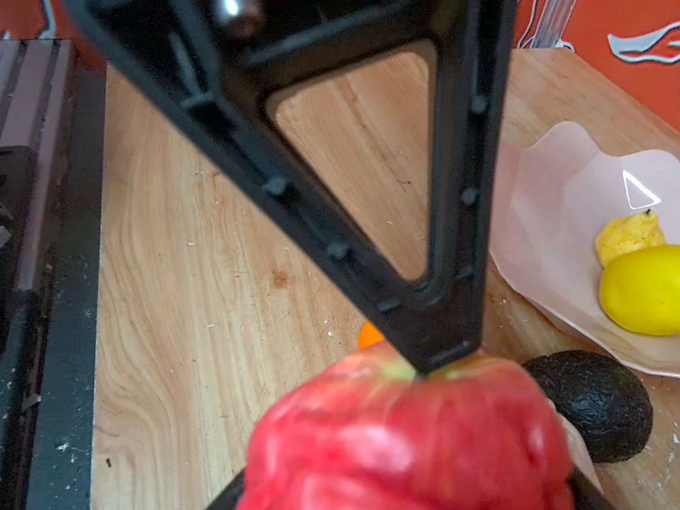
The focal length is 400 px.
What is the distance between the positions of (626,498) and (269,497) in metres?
0.255

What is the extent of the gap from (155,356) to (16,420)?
7.1 cm

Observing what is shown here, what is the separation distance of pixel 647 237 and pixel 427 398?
1.037 feet

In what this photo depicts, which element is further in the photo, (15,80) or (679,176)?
(15,80)

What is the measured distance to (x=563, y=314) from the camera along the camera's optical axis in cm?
28.2

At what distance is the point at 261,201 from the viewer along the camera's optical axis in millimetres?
65

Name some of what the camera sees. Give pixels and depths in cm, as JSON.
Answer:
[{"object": "small yellow fruit", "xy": [630, 237], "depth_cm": 28.9}, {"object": "apple", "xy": [407, 497], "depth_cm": 6.2}, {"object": "lemon", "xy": [663, 292], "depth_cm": 24.0}]

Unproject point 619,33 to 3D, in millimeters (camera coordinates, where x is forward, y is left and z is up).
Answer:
(582, -458, 341)

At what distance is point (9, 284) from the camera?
30.5 centimetres

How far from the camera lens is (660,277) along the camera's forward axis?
24.2cm

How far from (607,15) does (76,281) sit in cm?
79.4

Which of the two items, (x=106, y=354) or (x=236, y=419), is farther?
(x=106, y=354)

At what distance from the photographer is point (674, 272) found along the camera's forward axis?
0.238 m

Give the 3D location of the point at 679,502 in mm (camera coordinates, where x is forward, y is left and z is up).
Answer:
(212, -211, -145)

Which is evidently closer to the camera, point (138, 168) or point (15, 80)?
point (138, 168)

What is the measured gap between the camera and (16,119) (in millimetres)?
434

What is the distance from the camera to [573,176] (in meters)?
0.386

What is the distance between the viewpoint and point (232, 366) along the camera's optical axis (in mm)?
270
